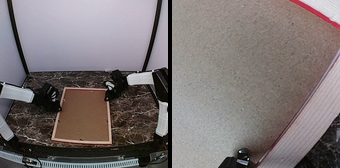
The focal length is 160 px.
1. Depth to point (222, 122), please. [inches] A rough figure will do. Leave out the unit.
4
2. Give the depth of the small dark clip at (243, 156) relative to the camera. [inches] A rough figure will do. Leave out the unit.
4
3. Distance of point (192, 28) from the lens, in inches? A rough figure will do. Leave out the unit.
4
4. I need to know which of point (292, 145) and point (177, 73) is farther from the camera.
point (177, 73)
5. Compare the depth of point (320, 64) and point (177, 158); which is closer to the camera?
point (320, 64)
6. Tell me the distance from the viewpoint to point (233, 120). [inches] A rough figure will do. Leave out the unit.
4
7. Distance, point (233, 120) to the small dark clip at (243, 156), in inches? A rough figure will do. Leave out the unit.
1
